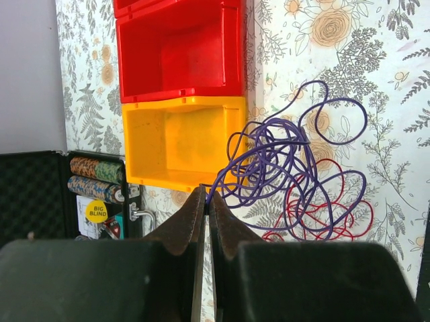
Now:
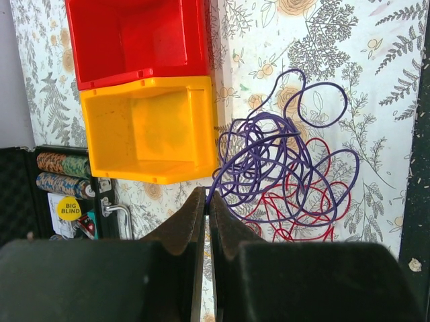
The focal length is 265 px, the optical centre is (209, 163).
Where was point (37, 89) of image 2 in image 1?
[75, 98]
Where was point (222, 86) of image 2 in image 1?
[254, 106]
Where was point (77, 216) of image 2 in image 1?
[103, 219]
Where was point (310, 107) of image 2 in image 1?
[338, 130]
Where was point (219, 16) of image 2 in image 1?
[255, 43]
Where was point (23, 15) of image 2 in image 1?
[68, 31]
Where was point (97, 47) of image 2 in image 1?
[139, 65]
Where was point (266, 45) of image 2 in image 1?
[298, 72]
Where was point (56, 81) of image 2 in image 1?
[93, 92]
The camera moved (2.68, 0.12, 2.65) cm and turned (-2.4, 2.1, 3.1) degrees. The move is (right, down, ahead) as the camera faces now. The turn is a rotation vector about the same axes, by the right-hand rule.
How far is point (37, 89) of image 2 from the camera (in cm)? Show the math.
Same point in image 1: (75, 98)
Lens distortion: small
Corrected for the turn = (75, 98) rotated by (2.4, -2.1, -3.1) degrees = (57, 93)
Disparity in x = 57 - 37 = 20 px
Pixels from centre = 57 - 209 = -152 px
Depth = (focal length * move right - pixels from centre * move ahead) / disparity = (265 * 2.68 - (-152) * 2.65) / 20 = (710.2 - (-402.8)) / 20 = 1113 / 20 = 55.6 cm
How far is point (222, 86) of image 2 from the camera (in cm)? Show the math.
Same point in image 1: (254, 106)
Lens distortion: small
Corrected for the turn = (254, 106) rotated by (2.4, -2.1, -3.1) degrees = (241, 93)
Disparity in x = 241 - 222 = 19 px
Pixels from centre = 241 - 209 = 32 px
Depth = (focal length * move right - pixels from centre * move ahead) / disparity = (265 * 2.68 - 32 * 2.65) / 19 = (710.2 - 84.8) / 19 = 625.4 / 19 = 32.9 cm
